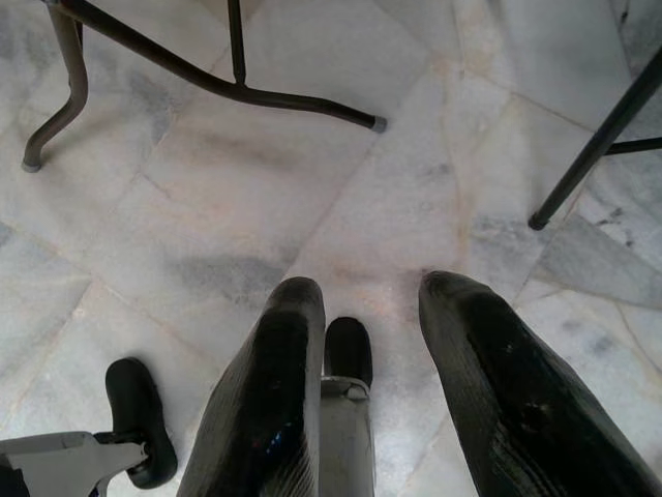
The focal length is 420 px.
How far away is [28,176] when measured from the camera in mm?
738

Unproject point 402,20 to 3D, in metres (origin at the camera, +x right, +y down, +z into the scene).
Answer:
(0.124, -0.391, 0.716)

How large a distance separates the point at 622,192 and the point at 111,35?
0.72 m

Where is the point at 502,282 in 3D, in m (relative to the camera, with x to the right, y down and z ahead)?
(0.260, 0.054, 0.634)

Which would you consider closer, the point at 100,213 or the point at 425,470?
the point at 425,470

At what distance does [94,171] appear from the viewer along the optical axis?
72.4cm

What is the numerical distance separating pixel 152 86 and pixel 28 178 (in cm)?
27.4

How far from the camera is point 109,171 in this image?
0.72 metres

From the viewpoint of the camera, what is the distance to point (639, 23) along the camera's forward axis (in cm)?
68.2

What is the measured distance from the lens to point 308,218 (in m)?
0.67

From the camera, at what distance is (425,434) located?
61.1 centimetres

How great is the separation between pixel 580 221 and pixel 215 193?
0.58 meters

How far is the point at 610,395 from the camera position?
1.985 feet

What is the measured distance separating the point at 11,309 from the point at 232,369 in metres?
0.82

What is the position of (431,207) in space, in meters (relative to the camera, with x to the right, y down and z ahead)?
(0.159, -0.061, 0.658)

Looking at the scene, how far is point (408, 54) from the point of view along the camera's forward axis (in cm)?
70.4

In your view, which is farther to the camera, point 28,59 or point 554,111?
point 28,59

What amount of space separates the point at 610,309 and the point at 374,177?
405 mm

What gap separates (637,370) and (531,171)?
0.33 meters

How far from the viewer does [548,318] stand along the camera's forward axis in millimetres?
624
